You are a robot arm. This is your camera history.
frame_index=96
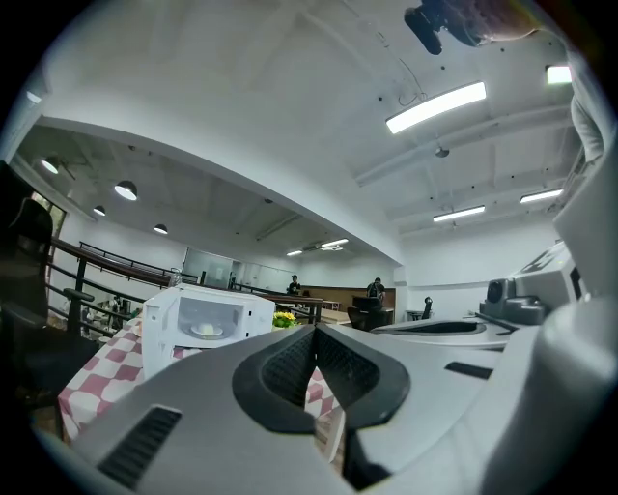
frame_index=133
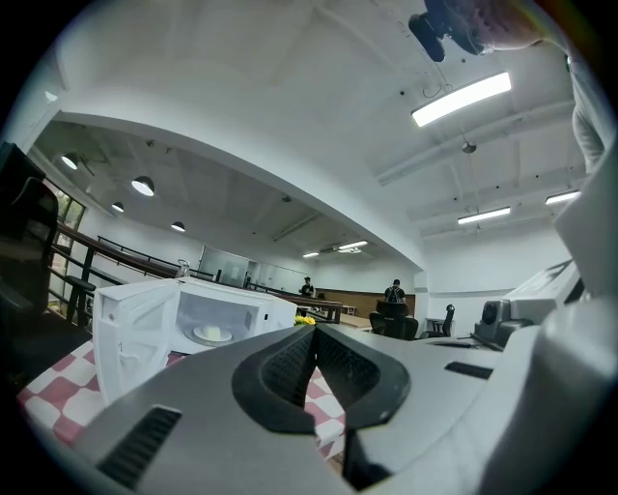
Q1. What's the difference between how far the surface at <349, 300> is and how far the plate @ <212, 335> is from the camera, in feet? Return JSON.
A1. {"estimate_ft": 15.7}

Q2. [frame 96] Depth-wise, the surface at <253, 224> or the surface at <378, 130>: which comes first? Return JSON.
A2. {"estimate": "surface at <378, 130>"}

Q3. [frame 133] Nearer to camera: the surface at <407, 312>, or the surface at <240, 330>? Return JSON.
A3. {"estimate": "surface at <240, 330>"}

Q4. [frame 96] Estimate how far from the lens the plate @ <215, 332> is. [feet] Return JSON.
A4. {"estimate_ft": 1.8}

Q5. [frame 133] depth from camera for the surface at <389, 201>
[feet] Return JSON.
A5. {"estimate_ft": 9.6}

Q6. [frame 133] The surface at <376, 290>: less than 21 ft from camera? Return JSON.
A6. {"estimate": true}

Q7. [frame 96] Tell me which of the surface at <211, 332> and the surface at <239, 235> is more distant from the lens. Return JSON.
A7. {"estimate": "surface at <239, 235>"}

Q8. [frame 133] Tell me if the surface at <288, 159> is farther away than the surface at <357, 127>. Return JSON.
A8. {"estimate": false}

